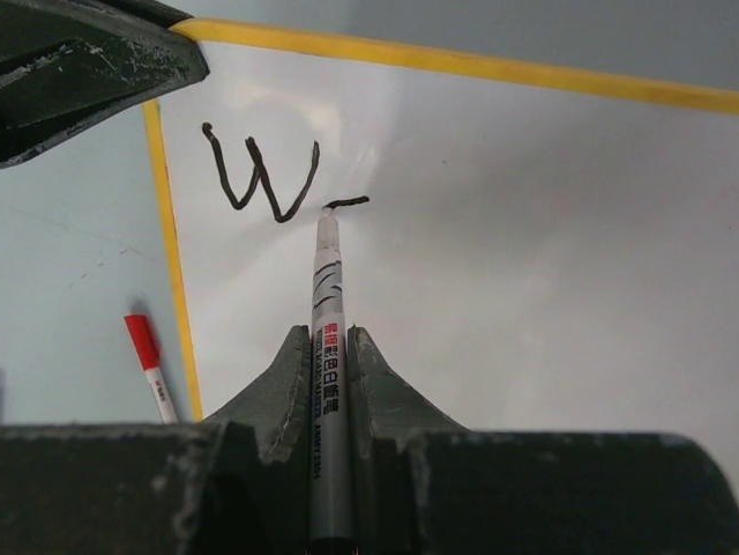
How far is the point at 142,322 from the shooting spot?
0.345 m

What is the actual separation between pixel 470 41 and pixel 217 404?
32.4 cm

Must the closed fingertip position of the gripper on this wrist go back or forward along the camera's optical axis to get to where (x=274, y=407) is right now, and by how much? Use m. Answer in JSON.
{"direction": "back", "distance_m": 0.065}

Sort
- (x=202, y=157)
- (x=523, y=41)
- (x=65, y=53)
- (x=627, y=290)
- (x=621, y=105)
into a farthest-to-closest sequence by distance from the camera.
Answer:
(x=523, y=41) > (x=627, y=290) > (x=202, y=157) > (x=621, y=105) > (x=65, y=53)

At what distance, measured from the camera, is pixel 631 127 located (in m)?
0.171

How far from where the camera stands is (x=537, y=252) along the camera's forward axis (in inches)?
8.23

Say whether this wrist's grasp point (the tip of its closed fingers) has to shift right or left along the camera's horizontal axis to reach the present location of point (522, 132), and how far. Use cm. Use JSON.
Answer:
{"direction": "right", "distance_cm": 6.4}

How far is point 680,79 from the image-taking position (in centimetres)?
39.8

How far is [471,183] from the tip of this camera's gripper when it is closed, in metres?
0.083

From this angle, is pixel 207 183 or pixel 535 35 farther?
pixel 535 35

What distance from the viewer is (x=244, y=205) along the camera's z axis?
0.202 m

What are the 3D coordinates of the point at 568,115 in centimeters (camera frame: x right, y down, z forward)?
(6.6, -5.4, 16.9)

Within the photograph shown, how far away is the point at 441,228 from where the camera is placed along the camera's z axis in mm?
205

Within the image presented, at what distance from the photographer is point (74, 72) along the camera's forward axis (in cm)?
15.0

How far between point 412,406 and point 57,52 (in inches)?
5.87

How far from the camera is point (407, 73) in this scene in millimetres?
163

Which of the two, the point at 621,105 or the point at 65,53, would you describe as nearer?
the point at 65,53

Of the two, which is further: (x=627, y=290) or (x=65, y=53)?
(x=627, y=290)

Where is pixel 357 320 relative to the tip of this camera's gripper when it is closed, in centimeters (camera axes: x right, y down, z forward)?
(0.5, 0.3, 9.4)

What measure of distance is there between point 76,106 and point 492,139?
143 mm

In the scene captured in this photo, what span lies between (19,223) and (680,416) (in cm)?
44.7

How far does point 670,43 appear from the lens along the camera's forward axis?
401 mm

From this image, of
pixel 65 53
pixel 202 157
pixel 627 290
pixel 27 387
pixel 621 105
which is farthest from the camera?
pixel 27 387

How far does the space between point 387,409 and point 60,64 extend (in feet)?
0.484

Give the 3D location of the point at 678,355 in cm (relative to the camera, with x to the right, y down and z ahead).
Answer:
(14.4, 3.7, 24.2)

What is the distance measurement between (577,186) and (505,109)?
0.043m

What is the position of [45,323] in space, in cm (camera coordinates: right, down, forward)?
(-23.9, 3.4, 34.6)
